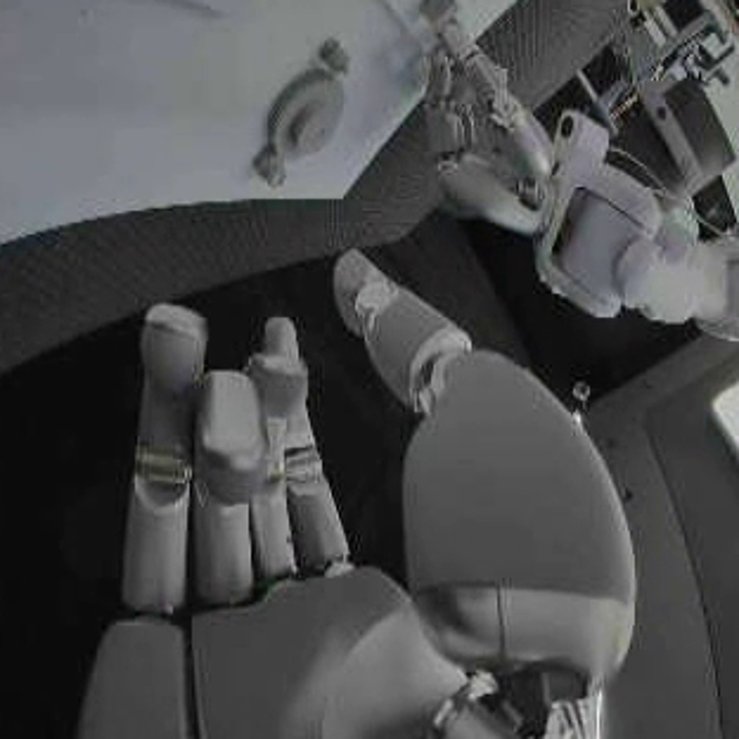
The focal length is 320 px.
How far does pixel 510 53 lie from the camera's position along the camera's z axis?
306 millimetres

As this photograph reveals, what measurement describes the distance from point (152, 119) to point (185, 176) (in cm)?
5.0

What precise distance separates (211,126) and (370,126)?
17.2 cm

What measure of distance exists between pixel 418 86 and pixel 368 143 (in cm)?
7.0

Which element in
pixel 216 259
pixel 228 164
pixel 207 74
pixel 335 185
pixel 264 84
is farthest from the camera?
pixel 335 185

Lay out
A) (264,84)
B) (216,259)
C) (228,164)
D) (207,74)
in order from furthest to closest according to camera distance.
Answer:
(216,259) > (228,164) > (264,84) > (207,74)

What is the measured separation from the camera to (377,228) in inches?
23.48

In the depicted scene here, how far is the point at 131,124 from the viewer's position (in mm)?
112

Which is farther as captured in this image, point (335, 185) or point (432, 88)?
point (335, 185)

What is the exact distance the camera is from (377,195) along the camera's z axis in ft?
1.486

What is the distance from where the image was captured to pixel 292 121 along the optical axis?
0.185 m

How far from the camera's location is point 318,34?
150 mm

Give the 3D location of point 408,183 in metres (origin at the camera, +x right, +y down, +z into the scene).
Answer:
(0.067, -0.249, 0.502)

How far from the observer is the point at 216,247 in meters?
0.266

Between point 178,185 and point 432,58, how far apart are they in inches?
8.35

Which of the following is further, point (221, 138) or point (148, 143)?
point (221, 138)

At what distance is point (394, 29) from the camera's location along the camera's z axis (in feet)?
0.598

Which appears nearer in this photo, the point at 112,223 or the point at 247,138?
the point at 112,223

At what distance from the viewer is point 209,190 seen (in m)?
0.197

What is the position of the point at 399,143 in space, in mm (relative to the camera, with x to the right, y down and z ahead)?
(38, -220, 355)

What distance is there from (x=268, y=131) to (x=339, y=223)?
0.835 ft

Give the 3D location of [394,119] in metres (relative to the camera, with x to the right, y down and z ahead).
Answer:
(0.028, -0.207, 0.295)

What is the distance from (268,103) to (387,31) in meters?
0.095
